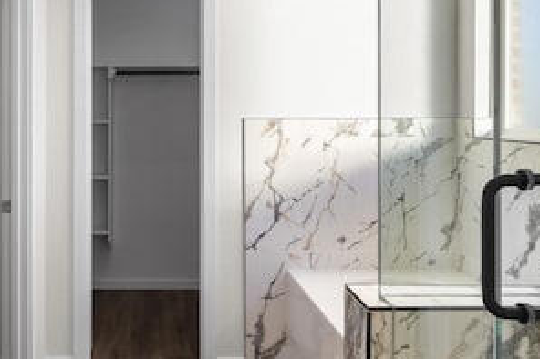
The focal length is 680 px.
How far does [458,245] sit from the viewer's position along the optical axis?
145cm

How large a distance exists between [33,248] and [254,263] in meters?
1.15

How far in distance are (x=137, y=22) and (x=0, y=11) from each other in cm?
209

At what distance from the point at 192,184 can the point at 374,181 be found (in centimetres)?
185

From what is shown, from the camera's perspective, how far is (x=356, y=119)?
3615 mm

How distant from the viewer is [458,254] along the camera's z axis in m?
1.45

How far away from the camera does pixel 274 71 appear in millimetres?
3528

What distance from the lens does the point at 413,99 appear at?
1557 millimetres

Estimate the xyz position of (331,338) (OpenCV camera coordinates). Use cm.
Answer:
(22, 61, 276)

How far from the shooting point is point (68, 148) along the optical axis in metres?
3.35

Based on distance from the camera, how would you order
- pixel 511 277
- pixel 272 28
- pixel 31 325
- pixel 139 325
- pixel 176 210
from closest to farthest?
pixel 511 277 < pixel 31 325 < pixel 272 28 < pixel 139 325 < pixel 176 210

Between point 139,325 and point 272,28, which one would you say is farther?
point 139,325

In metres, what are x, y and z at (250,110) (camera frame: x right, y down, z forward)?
(-0.11, -0.36, 3.53)

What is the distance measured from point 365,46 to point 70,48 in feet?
5.00

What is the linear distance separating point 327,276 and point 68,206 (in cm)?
135

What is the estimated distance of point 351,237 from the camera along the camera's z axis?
3.65 meters

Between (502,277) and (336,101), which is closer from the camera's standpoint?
(502,277)

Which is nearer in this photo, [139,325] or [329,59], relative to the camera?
[329,59]

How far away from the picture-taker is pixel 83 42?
3312 mm

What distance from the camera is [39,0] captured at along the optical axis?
305 centimetres

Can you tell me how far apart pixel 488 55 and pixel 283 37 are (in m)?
2.28

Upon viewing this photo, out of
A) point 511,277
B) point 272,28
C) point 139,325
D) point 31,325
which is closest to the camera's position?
point 511,277

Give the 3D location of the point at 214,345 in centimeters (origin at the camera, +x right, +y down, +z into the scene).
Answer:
(-30, 85, 358)
